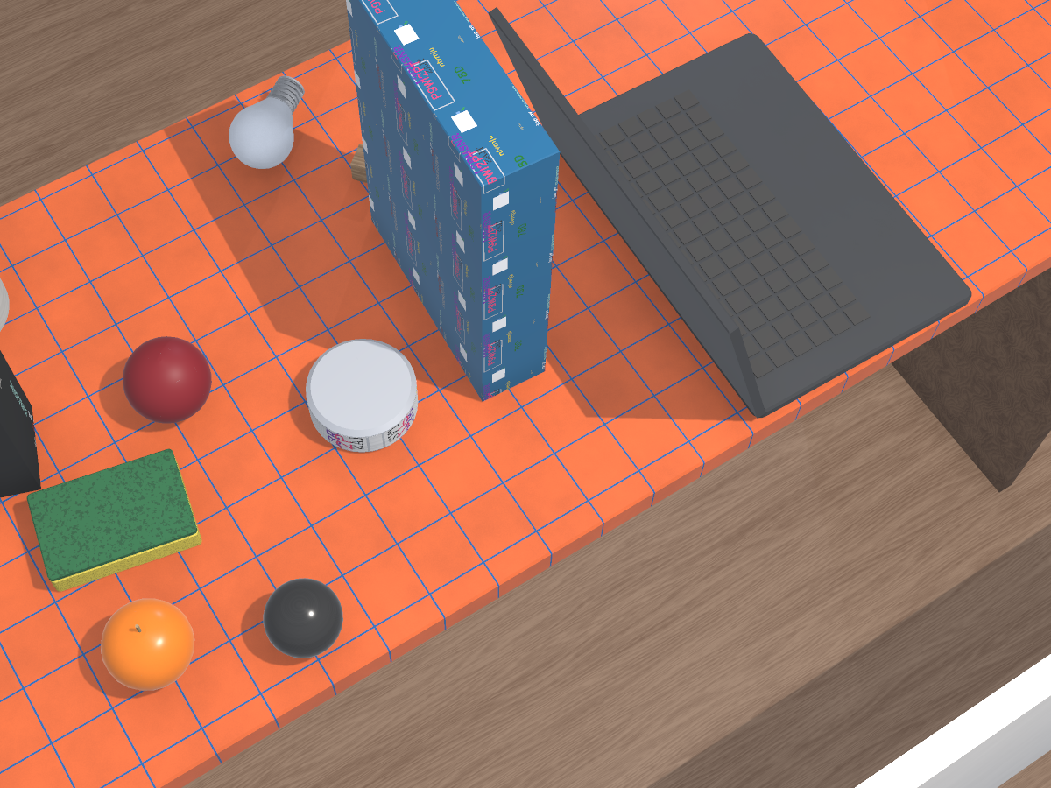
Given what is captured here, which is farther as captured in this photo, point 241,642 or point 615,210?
point 615,210

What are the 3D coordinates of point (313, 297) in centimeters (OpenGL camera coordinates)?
(-17.2, 7.9, -130.0)

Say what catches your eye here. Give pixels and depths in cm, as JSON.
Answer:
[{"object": "can", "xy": [362, 395], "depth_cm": 122.1}]

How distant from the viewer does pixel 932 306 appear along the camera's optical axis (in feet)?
4.25

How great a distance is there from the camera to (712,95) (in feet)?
4.55

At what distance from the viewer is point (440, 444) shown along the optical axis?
4.077ft

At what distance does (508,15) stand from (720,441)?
1.490 ft

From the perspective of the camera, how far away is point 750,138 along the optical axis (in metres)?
1.37

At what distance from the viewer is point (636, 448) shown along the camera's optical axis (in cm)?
124.4

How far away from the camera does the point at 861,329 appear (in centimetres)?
128.3

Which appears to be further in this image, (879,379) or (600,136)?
(879,379)

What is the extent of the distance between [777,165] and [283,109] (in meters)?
0.42

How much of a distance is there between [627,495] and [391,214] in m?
0.29

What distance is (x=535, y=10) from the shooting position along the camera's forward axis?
1.44 metres

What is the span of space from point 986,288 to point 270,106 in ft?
2.00

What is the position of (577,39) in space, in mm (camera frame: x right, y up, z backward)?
(46, 316, -1427)

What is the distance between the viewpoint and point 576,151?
1.23 meters

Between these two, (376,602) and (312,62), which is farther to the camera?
(312,62)
